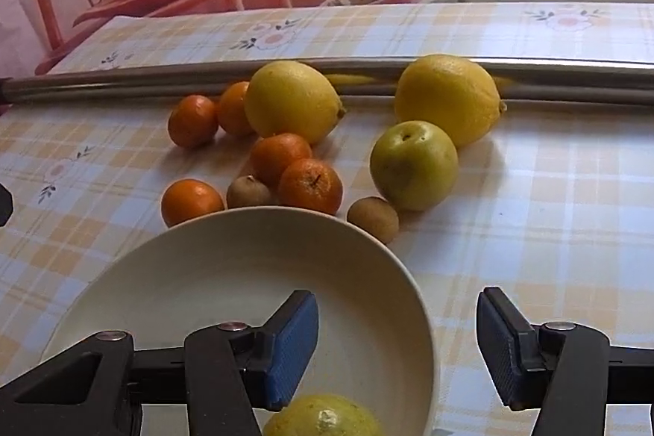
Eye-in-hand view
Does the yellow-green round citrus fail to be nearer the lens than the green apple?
no
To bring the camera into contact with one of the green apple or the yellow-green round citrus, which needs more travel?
the green apple
